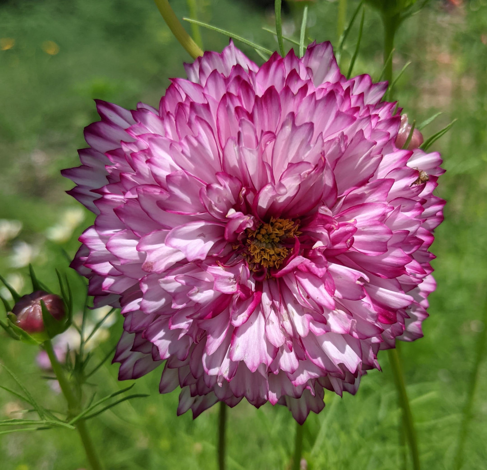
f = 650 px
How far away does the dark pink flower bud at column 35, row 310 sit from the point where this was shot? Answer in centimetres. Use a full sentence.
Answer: The dark pink flower bud at column 35, row 310 sits 13.6 cm from the camera.
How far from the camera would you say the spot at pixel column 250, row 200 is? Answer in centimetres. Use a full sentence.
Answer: The spot at pixel column 250, row 200 is at a depth of 13.1 cm.
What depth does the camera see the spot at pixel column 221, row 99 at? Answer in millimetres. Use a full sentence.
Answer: The camera is separated from the spot at pixel column 221, row 99 by 122 mm.
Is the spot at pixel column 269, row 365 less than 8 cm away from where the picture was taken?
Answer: No.
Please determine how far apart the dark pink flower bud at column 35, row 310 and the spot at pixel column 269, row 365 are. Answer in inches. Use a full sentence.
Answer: In the real scene, the dark pink flower bud at column 35, row 310 and the spot at pixel column 269, row 365 are separated by 2.0 in, point to point.
